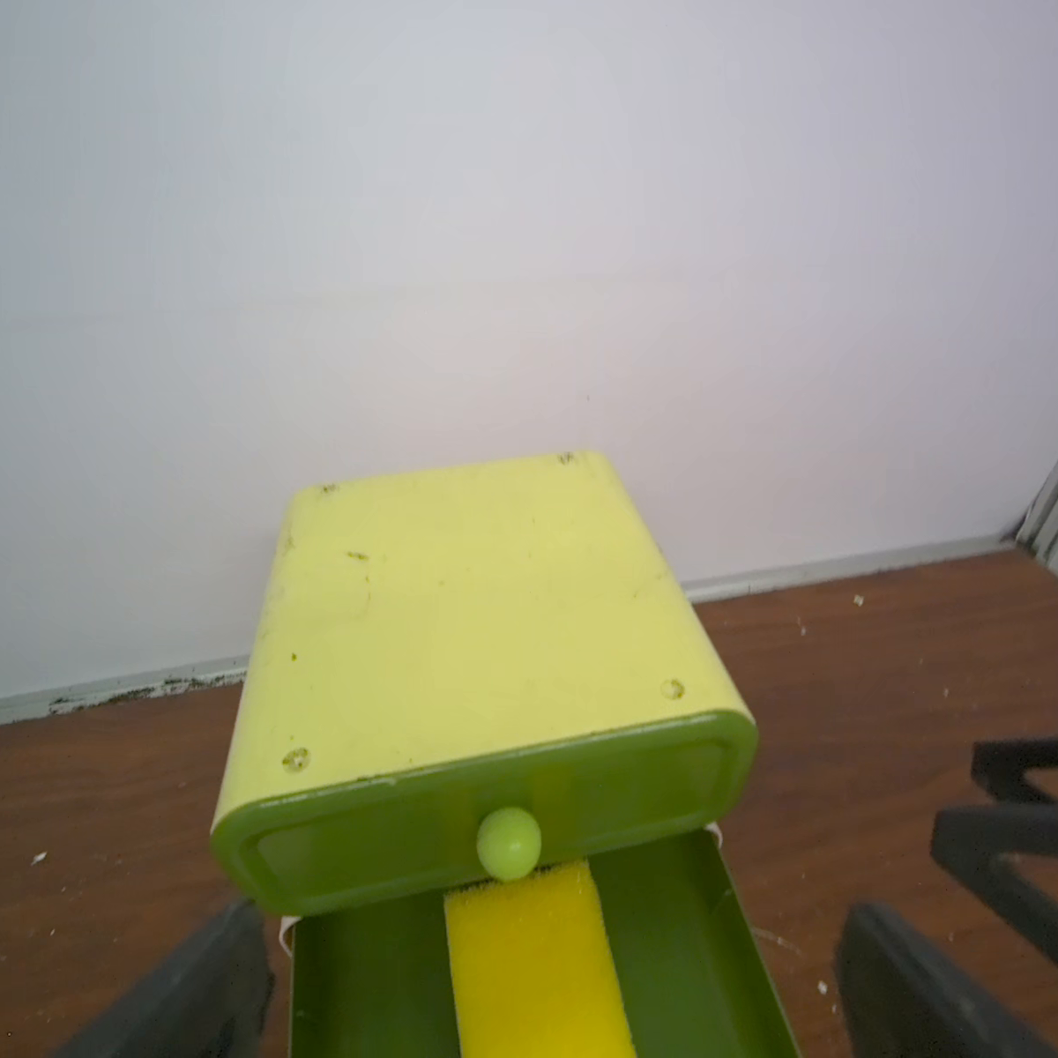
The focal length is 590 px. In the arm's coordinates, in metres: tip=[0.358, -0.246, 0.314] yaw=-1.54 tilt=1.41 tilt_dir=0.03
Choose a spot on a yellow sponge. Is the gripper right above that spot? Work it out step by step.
Yellow sponge: at (532, 962)
Going straight down, the gripper lands: below the image
Offset right in the image ≈ -0.004 m
Offset up in the image ≈ 0.065 m
Image right, in the arm's axes = (cos(yaw), sin(yaw)) = (cos(-1.54), sin(-1.54)) = (0.031, -1.000)
Image up, in the arm's axes = (-sin(yaw), cos(yaw)) = (1.000, 0.031)
Move = offset right * image right + offset up * image up = -0.004 * (0.031, -1.000) + 0.065 * (1.000, 0.031) = (0.065, 0.006) m
New position = tip + move = (0.358, -0.246) + (0.065, 0.006) = (0.423, -0.240) m
Length of the move = sqrt(0.065^2 + 0.006^2) = 0.065 m
Lined up (within 0.02 m)? 0.065 >= 0.02, so no
